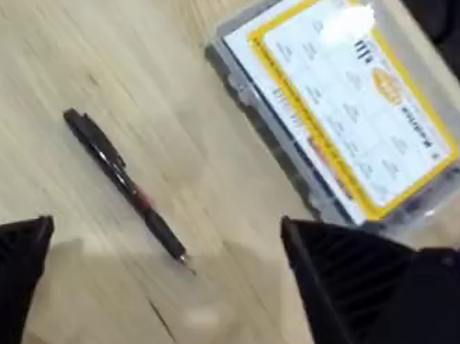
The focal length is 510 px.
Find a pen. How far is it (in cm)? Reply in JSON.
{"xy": [89, 134], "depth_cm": 35.4}
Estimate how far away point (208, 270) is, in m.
0.362
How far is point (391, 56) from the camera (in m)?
0.376
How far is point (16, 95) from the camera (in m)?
0.358
